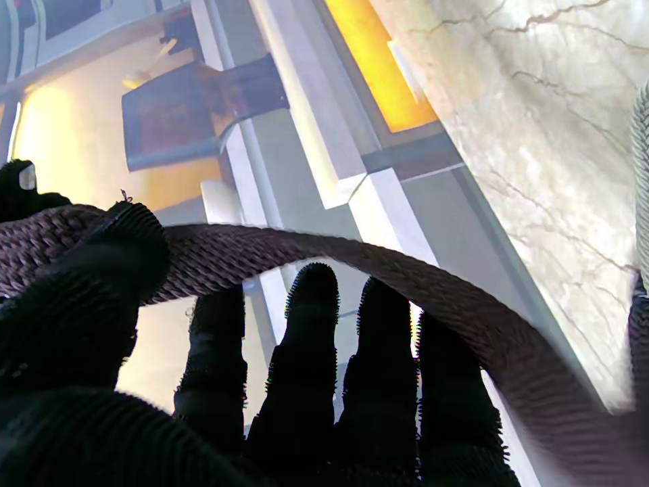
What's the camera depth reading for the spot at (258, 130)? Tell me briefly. The camera is 52.3 cm from the spot at (258, 130).
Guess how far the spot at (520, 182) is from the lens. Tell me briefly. That's 37.5 cm.
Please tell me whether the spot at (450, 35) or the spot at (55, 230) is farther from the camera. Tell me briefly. The spot at (450, 35) lies farther out.
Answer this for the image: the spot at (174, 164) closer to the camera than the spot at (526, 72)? No.
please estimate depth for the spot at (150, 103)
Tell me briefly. 56.6 cm.
